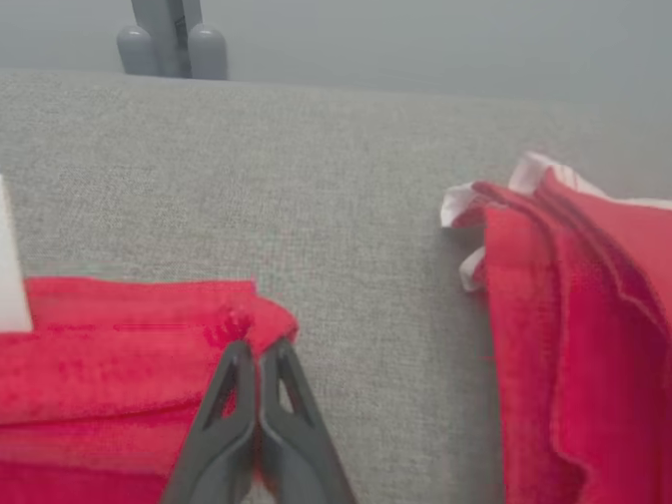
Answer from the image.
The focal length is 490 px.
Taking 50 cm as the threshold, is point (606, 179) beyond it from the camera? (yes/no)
no
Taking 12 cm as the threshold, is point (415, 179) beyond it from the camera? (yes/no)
yes
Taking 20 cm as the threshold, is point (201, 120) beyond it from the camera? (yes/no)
yes
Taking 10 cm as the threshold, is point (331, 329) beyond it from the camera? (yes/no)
yes
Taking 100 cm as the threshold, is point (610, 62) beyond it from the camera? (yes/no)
no
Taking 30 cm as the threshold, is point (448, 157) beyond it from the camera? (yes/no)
no
